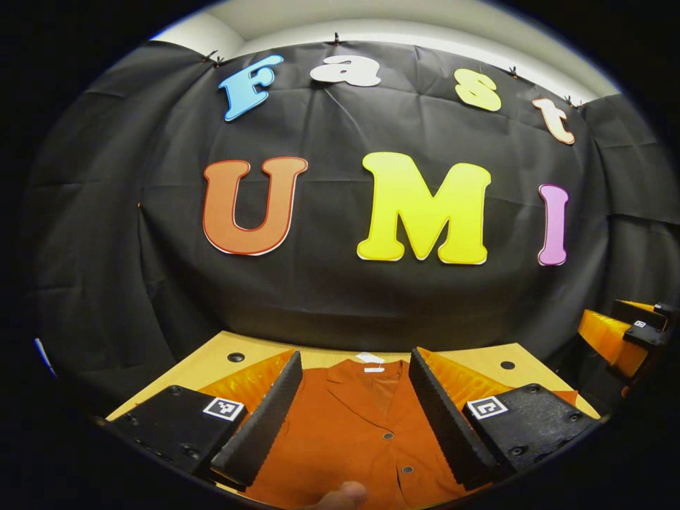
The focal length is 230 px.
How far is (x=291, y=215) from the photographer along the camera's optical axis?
560 mm

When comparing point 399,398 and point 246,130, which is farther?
point 246,130

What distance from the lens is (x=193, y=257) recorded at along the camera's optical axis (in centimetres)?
58.5

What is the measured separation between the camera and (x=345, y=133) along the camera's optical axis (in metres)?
0.525

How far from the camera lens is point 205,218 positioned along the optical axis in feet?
1.896

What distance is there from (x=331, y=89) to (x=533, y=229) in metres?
0.766

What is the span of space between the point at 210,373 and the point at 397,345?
0.549 m

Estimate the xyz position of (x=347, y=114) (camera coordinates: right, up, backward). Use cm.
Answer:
(1.1, 44.5, -51.9)

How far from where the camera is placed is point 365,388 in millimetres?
463

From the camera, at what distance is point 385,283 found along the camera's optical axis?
54.5 centimetres

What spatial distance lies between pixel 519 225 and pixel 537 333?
0.473 metres

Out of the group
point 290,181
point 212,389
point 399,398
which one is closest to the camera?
point 212,389

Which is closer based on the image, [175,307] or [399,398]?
[399,398]

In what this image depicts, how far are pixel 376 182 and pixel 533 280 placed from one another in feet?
1.883

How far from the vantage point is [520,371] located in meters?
0.413

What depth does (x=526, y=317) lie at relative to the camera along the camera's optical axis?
0.534 meters

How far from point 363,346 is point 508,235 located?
0.554 metres

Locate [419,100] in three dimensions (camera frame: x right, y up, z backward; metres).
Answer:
(0.222, 0.528, -0.493)

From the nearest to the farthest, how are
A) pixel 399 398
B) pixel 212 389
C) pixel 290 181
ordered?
pixel 212 389, pixel 399 398, pixel 290 181

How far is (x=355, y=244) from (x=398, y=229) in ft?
0.360

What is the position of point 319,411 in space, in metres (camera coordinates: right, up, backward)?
(-0.054, -0.374, -0.369)

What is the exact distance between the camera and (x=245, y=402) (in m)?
0.075

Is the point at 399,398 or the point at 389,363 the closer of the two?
the point at 399,398
